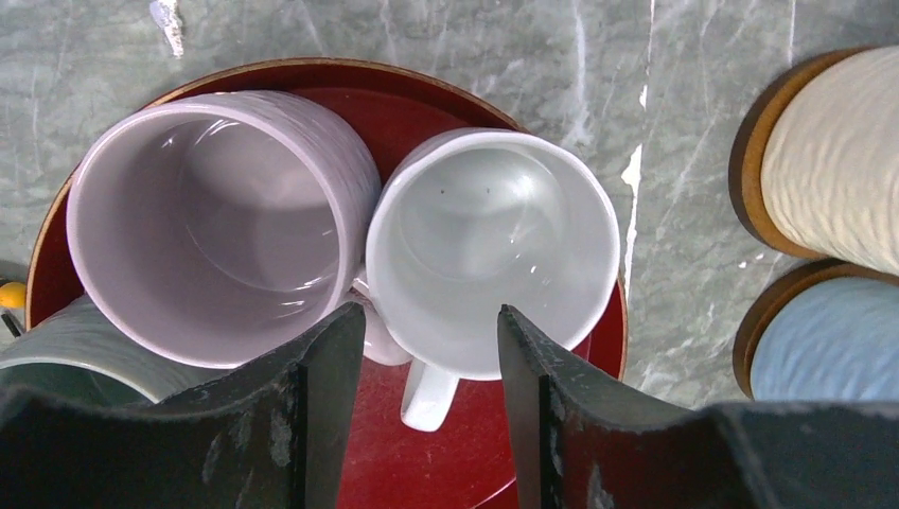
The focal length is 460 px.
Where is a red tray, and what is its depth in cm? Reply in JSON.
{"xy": [410, 469], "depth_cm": 28.8}
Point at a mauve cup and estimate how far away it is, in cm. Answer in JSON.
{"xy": [226, 185], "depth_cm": 22.0}
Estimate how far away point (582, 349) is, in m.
0.266
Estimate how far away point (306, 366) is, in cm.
9.0
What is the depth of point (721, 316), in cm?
27.5
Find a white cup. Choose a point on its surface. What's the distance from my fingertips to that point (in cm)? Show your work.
Where the fingertips would meet: at (429, 311), depth ≈ 14.9 cm
White cup: at (494, 228), depth ≈ 23.7 cm
Forward = object depth − fingertip depth = 23.7 − 14.9 = 8.8 cm
Right of the fingertips ≈ 3.0 cm
Down from the fingertips ≈ -3.2 cm
Total distance = √(forward² + right² + down²) = √(8.8² + 3.0² + (-3.2)²) = 9.8 cm
